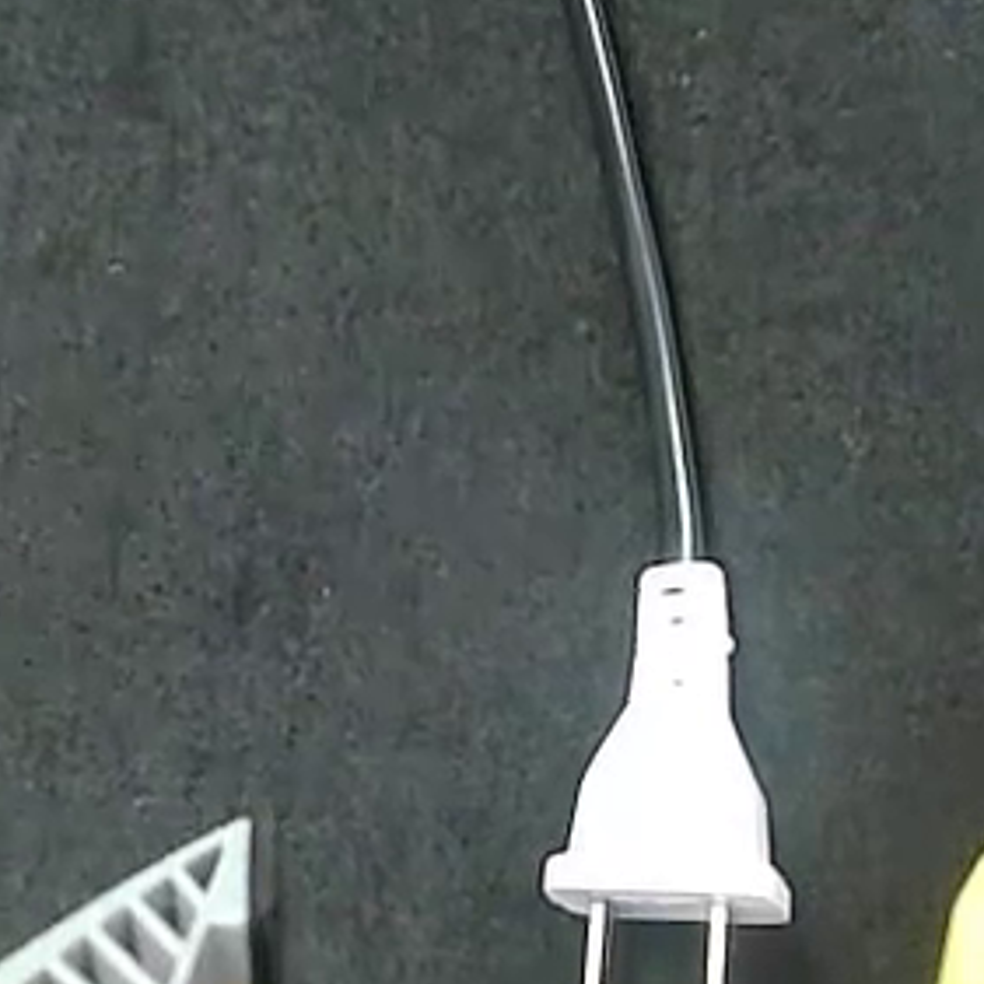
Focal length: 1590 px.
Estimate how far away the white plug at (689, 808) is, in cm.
16.5
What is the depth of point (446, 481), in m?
0.188
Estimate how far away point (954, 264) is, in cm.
18.9
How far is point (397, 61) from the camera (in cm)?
20.0
